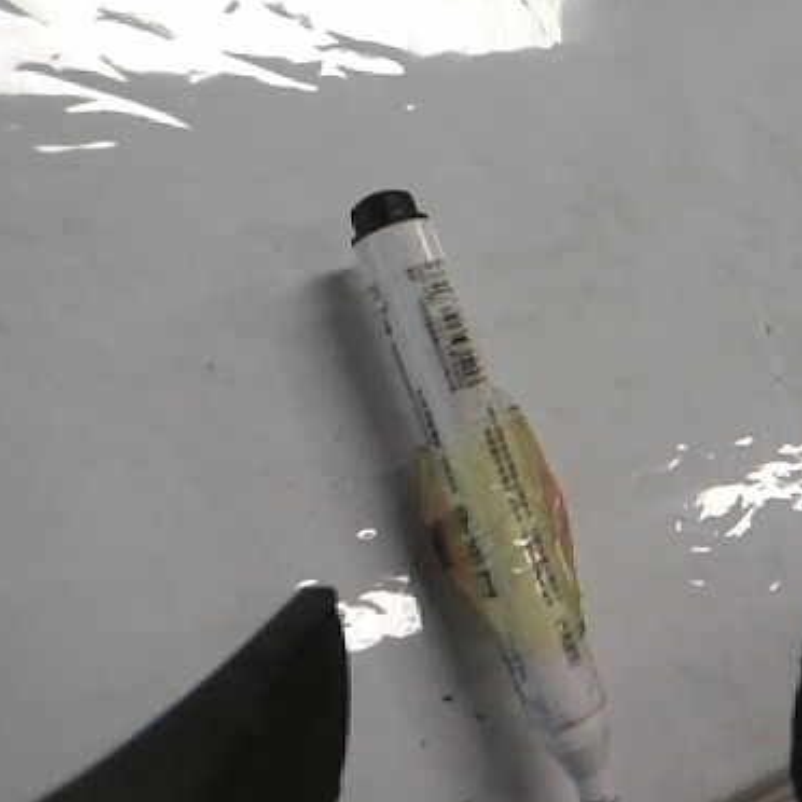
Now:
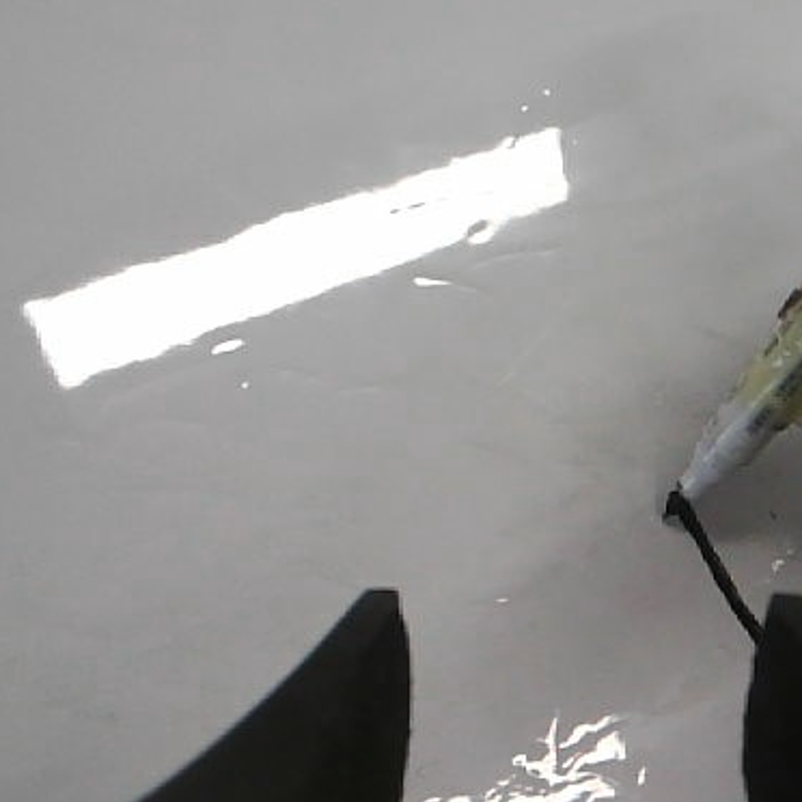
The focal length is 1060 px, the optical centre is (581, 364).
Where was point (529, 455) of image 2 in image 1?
[534, 182]
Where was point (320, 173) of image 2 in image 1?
out of view
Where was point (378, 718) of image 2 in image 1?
on the gripper
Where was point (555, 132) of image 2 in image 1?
out of view
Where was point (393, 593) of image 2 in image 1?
on the gripper
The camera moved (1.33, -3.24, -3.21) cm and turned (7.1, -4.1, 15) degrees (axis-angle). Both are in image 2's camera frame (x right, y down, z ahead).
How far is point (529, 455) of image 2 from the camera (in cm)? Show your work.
Match in image 1: (534, 182)
Lens distortion: small
Without the rotation = (534, 182) rotated by (-7.1, 4.1, -15) degrees = (581, 322)
Parallax in y = 322 − 455 = -133 px
Pixels from centre = 322 − 364 = -42 px
Depth = (focal length × move down − pixels from centre × move ahead) / parallax = (1060 × (-3.24) − (-42) × (-3.21)) / (-133) = (-3434.4 − 134.82) / (-133) = -3569.22 / (-133) = 26.8 cm
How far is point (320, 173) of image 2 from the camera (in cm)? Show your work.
Match in image 1: out of view, so can't triangulate
Depth by eye ≈ 28.0 cm
